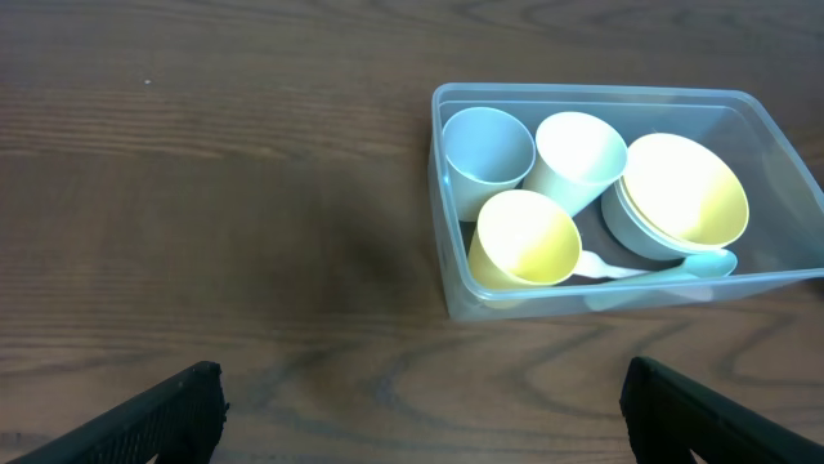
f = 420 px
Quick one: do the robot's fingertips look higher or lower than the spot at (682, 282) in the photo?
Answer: lower
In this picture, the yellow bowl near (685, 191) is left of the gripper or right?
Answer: right
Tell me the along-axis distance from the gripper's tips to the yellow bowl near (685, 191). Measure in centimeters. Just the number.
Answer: 31.6
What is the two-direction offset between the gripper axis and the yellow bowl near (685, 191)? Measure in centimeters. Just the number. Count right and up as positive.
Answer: [26.7, -7.2]
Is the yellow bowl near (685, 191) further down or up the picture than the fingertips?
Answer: up
